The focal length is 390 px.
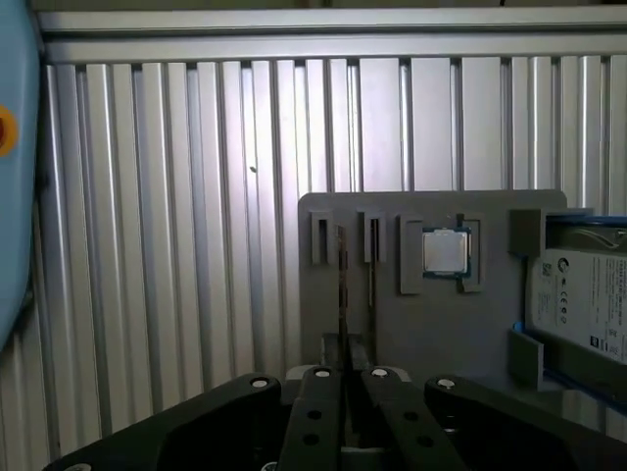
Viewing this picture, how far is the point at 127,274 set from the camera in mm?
288

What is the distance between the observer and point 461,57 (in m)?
0.291

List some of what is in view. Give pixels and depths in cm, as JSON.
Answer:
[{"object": "grey holder tray", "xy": [441, 335], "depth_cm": 29.4}, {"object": "table", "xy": [177, 196], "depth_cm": 28.7}, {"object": "processor chip", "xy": [446, 250], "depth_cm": 28.2}, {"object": "hard drive", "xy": [588, 295], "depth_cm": 23.0}]

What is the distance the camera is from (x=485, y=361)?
11.71 inches

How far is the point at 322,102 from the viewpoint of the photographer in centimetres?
28.8

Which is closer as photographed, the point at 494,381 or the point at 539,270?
the point at 539,270

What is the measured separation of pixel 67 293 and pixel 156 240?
78 mm

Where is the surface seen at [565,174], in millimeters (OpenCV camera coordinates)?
(197, -52, 300)

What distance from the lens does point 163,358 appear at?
0.293 m

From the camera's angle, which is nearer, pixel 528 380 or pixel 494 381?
pixel 528 380

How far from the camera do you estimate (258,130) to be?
287 millimetres

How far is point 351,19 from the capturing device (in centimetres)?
28.4

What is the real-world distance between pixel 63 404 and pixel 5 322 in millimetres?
79

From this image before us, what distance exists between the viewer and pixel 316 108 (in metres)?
0.288

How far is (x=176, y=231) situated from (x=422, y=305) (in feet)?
0.633

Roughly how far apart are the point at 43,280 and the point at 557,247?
1.197 ft

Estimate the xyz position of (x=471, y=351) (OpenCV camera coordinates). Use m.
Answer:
(0.121, 0.086, 0.296)
